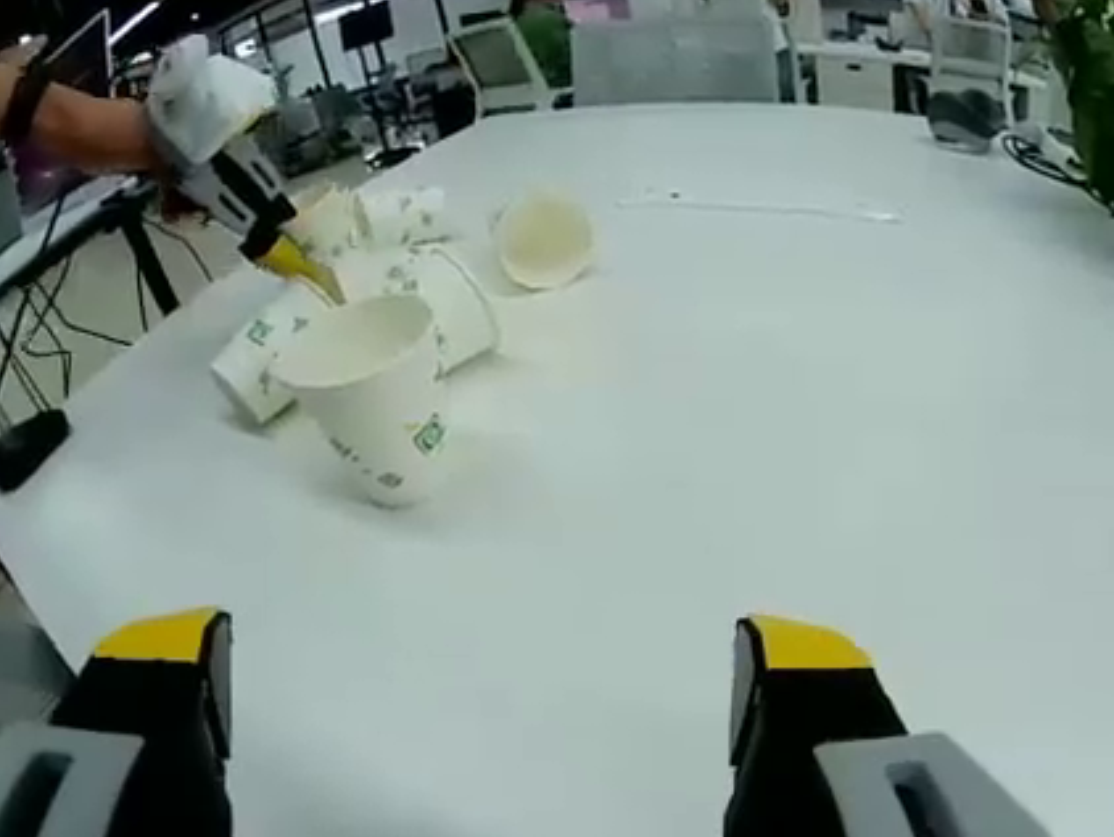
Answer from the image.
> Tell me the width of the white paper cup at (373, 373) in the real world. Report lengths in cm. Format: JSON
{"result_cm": 5.9}
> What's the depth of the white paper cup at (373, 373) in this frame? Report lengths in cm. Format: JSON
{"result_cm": 21.7}
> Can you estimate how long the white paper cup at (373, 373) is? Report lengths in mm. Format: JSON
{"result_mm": 92}
